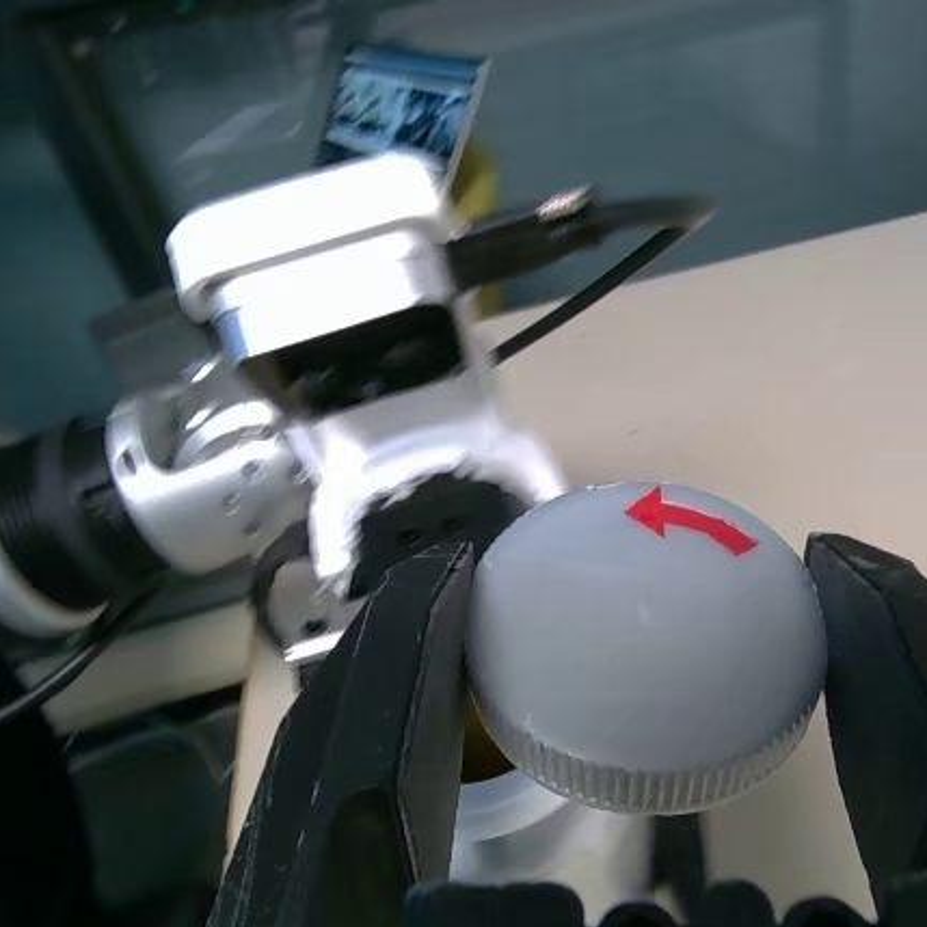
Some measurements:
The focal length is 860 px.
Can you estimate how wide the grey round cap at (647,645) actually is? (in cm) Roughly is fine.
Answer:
5 cm
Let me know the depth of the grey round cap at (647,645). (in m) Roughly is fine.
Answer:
0.11 m
